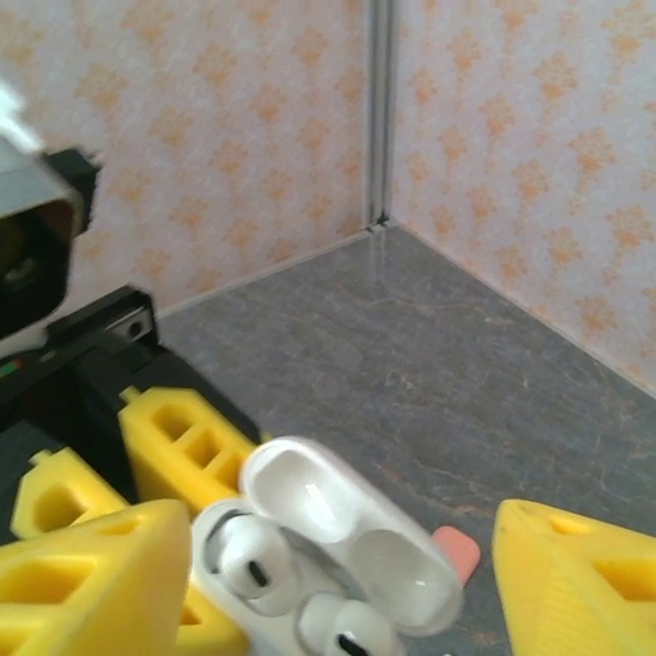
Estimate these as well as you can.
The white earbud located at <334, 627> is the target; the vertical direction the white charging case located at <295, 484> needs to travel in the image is down.
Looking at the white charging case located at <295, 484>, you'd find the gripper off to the right in this shot.
